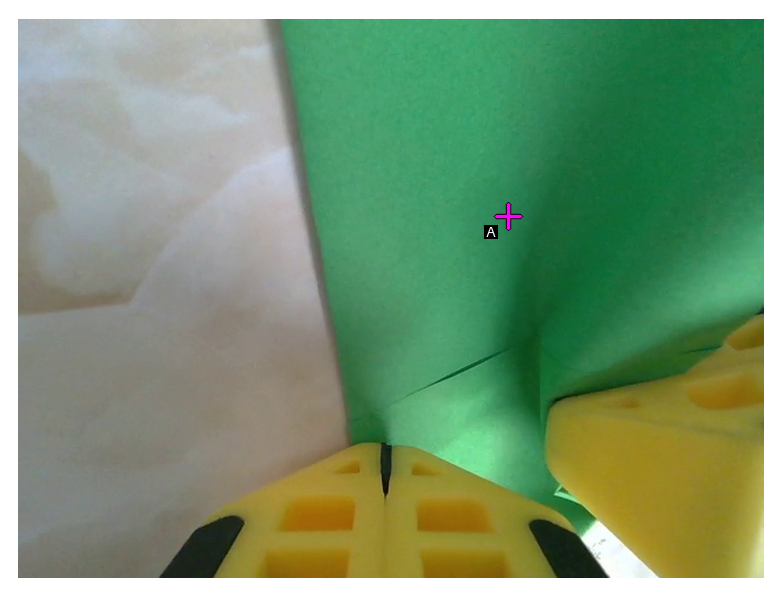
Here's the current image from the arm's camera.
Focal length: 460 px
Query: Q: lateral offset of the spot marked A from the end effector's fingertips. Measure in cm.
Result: Probably 2 cm right.
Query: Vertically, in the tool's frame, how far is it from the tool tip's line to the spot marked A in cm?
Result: 5 cm up in the wrist view.
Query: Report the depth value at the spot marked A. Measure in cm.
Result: I'd estimate 9 cm.
